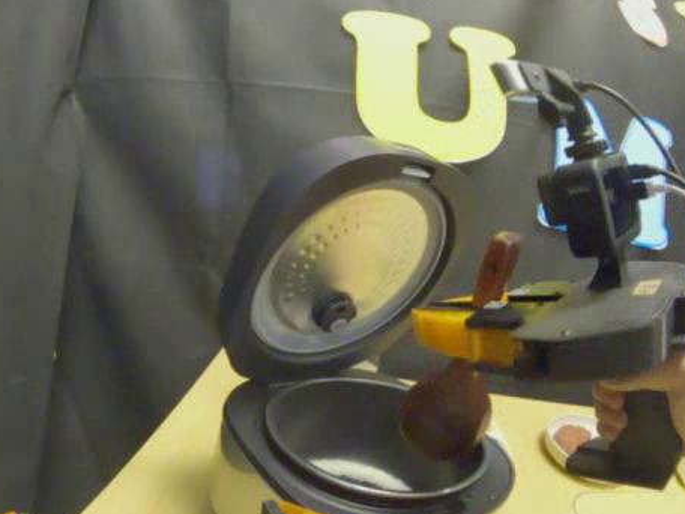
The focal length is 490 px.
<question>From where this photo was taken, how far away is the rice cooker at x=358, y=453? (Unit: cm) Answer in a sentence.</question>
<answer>The distance from the camera to the rice cooker at x=358, y=453 is 52.6 centimeters.</answer>
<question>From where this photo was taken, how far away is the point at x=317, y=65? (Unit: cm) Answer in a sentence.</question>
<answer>The distance from the camera to the point at x=317, y=65 is 89.3 centimeters.</answer>
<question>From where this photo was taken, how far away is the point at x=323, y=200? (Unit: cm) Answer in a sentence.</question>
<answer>The distance from the camera to the point at x=323, y=200 is 37.3 centimeters.</answer>
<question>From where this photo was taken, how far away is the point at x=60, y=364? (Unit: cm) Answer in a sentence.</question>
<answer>The distance from the camera to the point at x=60, y=364 is 85.7 centimeters.</answer>
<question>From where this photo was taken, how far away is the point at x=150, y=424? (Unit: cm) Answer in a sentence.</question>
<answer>The distance from the camera to the point at x=150, y=424 is 93.7 centimeters.</answer>
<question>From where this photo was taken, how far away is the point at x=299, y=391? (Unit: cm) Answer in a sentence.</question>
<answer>The distance from the camera to the point at x=299, y=391 is 47.8 centimeters.</answer>
